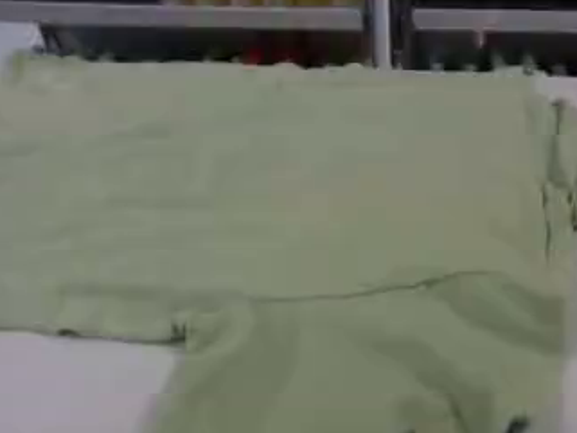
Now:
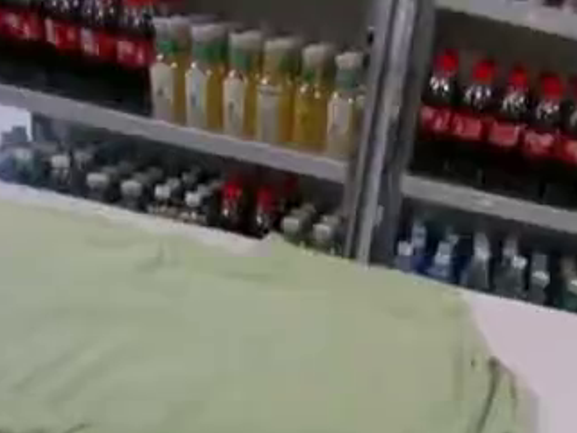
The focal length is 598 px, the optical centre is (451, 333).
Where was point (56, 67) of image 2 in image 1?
out of view
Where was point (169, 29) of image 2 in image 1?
out of view
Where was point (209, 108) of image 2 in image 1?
out of view
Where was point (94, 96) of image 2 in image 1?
out of view
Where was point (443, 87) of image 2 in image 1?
out of view
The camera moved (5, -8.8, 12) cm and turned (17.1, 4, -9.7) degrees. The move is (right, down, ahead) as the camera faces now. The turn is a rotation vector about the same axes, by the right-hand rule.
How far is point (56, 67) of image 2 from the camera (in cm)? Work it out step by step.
Same point in image 1: out of view, so can't triangulate
Estimated depth ≈ 121.3 cm
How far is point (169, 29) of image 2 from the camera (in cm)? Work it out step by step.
Same point in image 1: out of view, so can't triangulate
Estimated depth ≈ 116.3 cm
